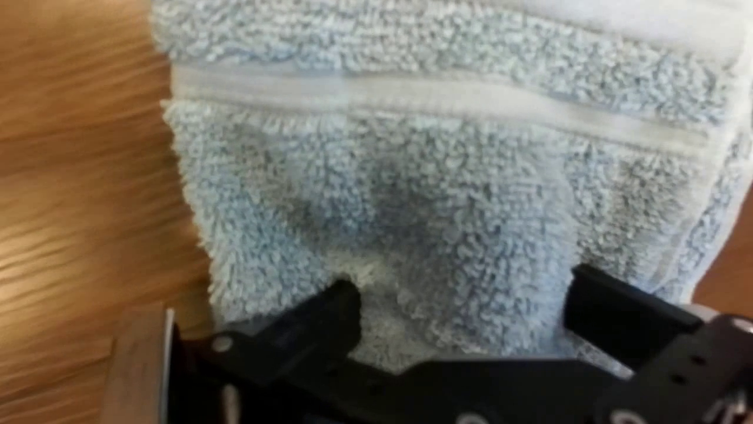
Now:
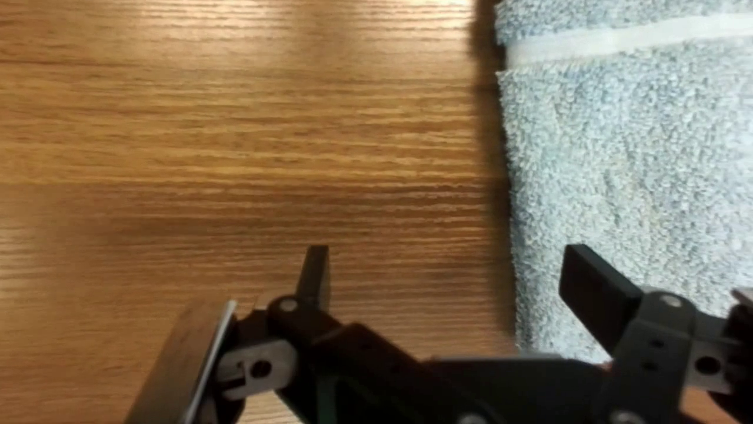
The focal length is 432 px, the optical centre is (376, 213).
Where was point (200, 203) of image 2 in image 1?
out of view
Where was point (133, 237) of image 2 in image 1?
out of view
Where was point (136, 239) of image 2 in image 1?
out of view
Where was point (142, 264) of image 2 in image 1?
out of view
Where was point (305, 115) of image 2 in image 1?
out of view
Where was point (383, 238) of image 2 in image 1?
out of view
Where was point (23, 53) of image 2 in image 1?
out of view
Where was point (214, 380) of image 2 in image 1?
on the gripper
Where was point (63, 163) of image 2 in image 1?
out of view
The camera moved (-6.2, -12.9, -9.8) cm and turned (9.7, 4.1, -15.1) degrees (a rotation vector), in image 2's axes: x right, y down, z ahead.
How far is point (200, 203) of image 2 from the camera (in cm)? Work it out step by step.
Same point in image 1: out of view, so can't triangulate
Estimated depth ≈ 17.7 cm
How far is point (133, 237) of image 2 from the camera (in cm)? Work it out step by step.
Same point in image 1: out of view, so can't triangulate
Estimated depth ≈ 17.6 cm
